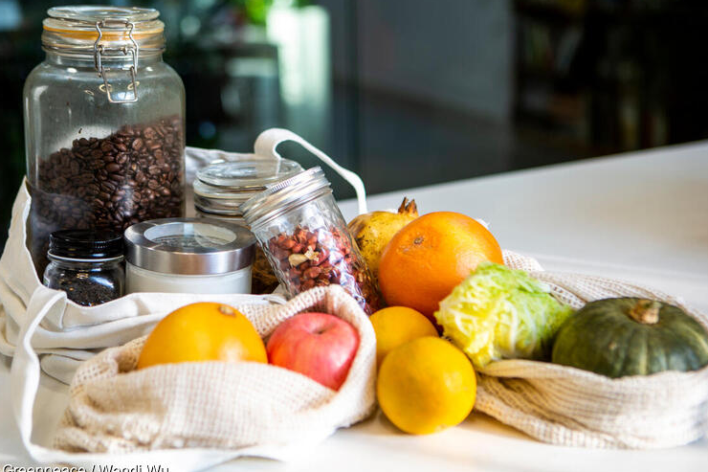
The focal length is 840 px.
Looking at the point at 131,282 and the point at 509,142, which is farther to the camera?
the point at 509,142

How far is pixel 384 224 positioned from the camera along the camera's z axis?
0.85m

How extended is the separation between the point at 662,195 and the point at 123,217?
987 mm

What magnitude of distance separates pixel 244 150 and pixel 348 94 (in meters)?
0.56

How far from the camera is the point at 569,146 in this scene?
4080 mm

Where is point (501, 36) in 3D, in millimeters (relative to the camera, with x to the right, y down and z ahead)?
(707, -951, 3997)

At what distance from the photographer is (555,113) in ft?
13.3

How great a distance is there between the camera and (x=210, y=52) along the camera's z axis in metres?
3.12

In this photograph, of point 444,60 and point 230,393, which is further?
point 444,60

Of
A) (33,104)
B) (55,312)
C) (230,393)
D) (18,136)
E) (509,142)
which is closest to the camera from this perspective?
(230,393)

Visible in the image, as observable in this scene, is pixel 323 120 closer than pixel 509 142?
Yes

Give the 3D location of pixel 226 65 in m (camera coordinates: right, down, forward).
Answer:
(-0.48, -0.65, 3.17)

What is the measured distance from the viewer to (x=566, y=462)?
24.2 inches

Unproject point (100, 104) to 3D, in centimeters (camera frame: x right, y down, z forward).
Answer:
(-25, -13, 83)

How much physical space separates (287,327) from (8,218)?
8.38 feet

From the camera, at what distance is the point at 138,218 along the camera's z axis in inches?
33.4

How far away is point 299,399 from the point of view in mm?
618

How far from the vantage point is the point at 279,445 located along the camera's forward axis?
1.99 ft

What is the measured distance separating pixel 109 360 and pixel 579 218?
2.82ft

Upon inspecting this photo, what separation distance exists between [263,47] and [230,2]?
220 mm

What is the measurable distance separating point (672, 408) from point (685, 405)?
0.01 m

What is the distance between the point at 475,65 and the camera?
396cm

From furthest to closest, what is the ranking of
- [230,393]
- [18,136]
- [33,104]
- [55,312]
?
[18,136]
[33,104]
[55,312]
[230,393]
